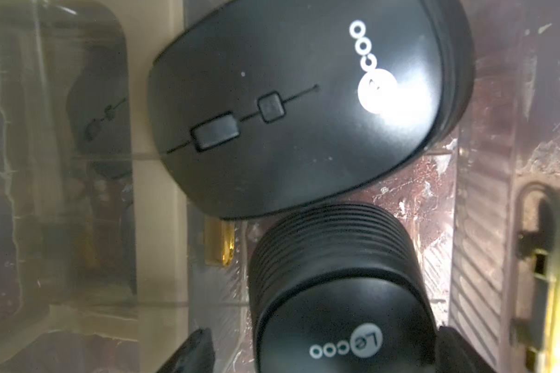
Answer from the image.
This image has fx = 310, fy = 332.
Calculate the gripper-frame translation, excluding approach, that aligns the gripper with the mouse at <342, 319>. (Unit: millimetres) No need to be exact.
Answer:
Slide 6 mm to the right and 10 mm up.
